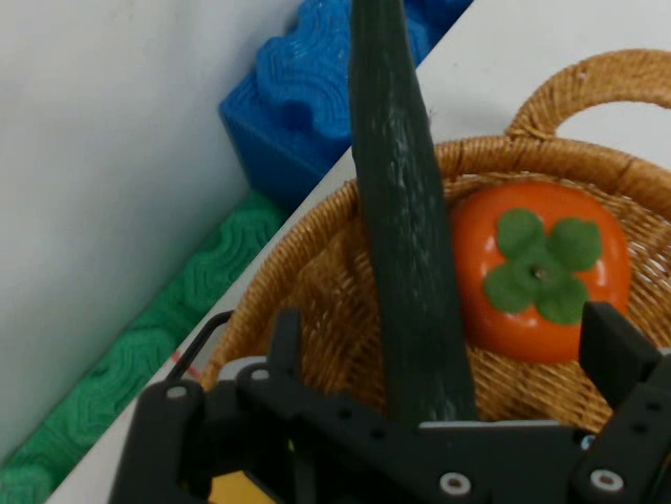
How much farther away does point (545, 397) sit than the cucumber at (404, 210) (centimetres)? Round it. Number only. 7
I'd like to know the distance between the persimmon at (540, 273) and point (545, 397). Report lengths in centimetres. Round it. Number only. 8
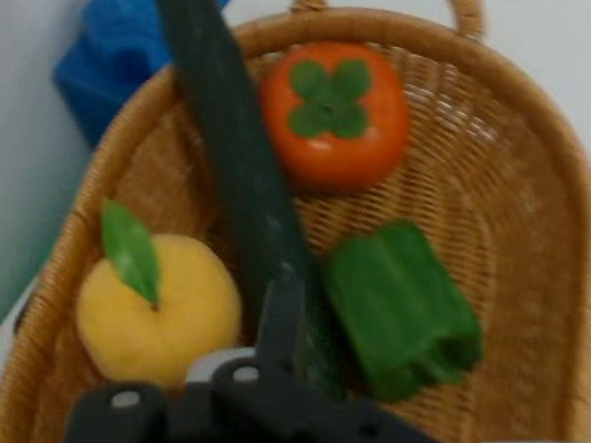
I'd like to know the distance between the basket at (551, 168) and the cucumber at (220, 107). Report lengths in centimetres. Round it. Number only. 18
